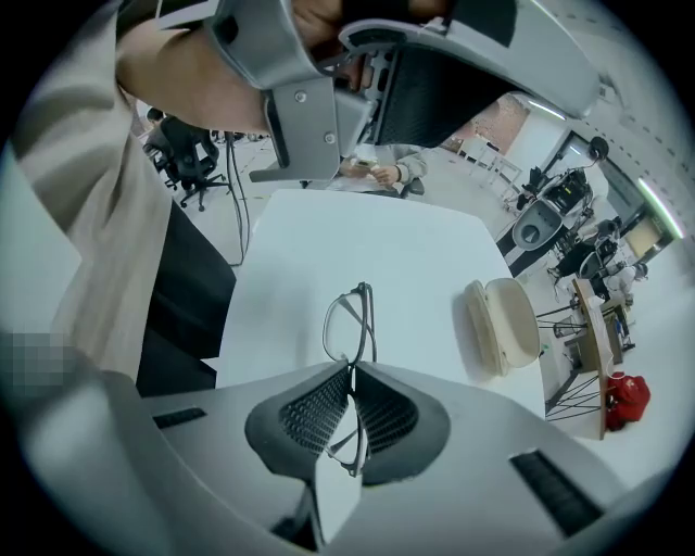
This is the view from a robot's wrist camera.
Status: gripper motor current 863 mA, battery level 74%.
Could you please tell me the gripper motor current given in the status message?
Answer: The gripper motor current is 863 mA.
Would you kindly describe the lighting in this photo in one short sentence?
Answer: The room is brightly lit, with white strip lights visible on the right.
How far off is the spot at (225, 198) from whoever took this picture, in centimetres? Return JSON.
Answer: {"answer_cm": 150.2}
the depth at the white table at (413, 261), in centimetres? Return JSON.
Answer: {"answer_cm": 30.4}
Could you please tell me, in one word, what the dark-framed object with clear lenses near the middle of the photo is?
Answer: Glasses
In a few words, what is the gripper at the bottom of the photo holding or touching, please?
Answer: A pair of glasses
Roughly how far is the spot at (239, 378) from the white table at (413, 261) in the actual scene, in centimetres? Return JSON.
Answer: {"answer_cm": 34.2}
